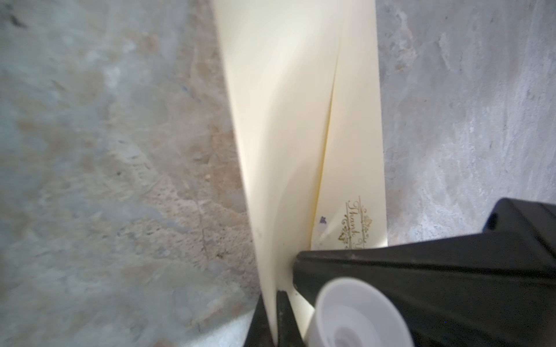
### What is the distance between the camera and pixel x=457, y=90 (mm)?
Pixel x=457, y=90 lies at roughly 132 mm from the camera.

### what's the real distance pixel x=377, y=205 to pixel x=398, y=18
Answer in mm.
A string stretched from pixel x=377, y=205 to pixel x=398, y=18 would measure 94 mm.

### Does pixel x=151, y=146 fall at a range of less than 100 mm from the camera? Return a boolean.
True

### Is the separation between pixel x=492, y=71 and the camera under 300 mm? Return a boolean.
True

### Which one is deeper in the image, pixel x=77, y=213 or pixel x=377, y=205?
Of pixel x=377, y=205 and pixel x=77, y=213, the camera is farther from pixel x=377, y=205.

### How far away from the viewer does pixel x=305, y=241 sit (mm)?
Looking through the camera, pixel x=305, y=241 is about 98 mm away.

